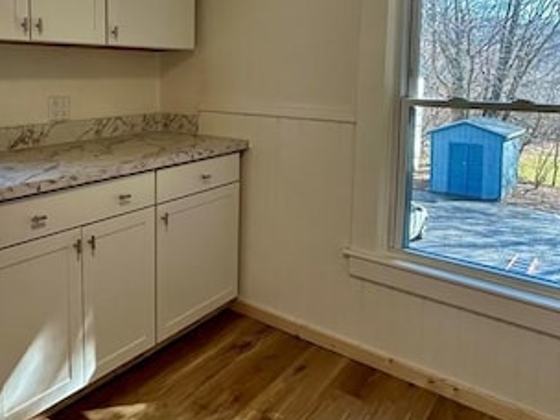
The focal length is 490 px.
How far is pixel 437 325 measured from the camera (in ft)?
7.73

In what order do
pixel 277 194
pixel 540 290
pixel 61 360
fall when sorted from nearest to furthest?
1. pixel 61 360
2. pixel 540 290
3. pixel 277 194

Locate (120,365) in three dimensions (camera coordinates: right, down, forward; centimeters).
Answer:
(-68, 64, 210)

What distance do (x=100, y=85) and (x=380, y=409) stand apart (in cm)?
193

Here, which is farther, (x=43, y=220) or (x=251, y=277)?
(x=251, y=277)

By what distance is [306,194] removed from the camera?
2.50 metres

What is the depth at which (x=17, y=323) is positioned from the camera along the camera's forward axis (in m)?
1.63

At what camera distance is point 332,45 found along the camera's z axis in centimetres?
226

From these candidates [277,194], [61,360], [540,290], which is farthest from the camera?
[277,194]

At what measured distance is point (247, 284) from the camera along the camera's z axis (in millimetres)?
2812

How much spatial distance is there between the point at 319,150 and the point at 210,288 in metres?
0.88

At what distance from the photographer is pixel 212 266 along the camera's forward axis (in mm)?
2557

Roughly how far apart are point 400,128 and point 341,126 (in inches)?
9.8

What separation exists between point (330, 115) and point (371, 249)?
24.6 inches

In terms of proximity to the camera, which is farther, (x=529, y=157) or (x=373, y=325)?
(x=373, y=325)

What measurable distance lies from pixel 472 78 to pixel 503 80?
0.35 feet

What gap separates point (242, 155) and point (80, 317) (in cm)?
117

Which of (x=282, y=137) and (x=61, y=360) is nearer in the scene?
(x=61, y=360)

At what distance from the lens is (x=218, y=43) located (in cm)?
254

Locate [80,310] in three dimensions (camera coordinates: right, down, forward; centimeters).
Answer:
(-77, 38, 185)

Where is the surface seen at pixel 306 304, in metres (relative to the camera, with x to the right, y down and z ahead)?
(0.09, 0.44, 2.65)

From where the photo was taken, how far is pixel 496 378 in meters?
2.29

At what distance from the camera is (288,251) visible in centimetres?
263
